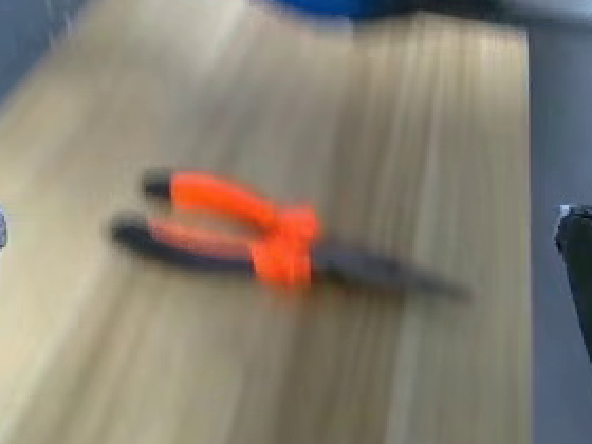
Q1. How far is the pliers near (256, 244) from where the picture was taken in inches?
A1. 15 inches

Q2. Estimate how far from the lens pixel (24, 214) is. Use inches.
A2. 15 inches

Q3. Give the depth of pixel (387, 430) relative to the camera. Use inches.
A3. 13 inches

